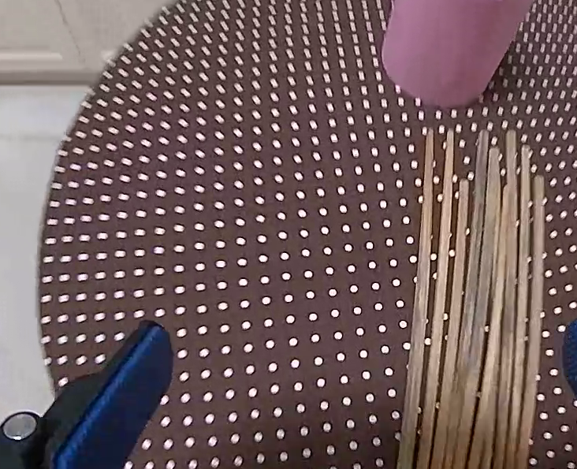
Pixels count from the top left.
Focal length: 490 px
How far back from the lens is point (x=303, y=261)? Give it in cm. 26.6 cm.
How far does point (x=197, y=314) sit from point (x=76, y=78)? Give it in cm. 107.7 cm.
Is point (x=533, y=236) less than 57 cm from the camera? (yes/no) Yes.
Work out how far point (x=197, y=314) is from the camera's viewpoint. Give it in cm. 25.6 cm.
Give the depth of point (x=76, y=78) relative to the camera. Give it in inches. 43.7 in.
